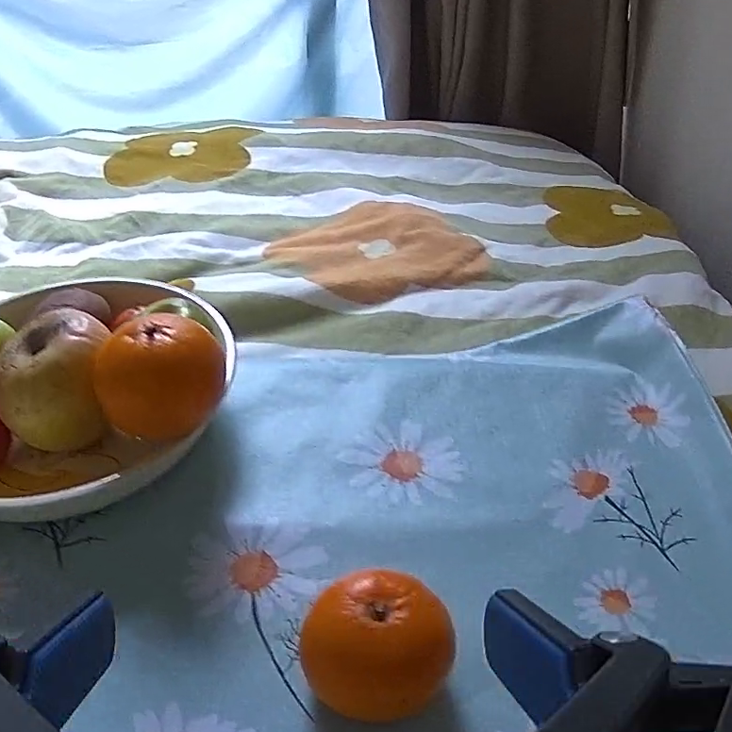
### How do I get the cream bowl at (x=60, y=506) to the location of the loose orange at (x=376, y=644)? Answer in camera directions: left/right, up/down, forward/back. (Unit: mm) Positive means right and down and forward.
[132, 40, -70]

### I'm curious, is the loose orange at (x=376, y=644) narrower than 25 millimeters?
No

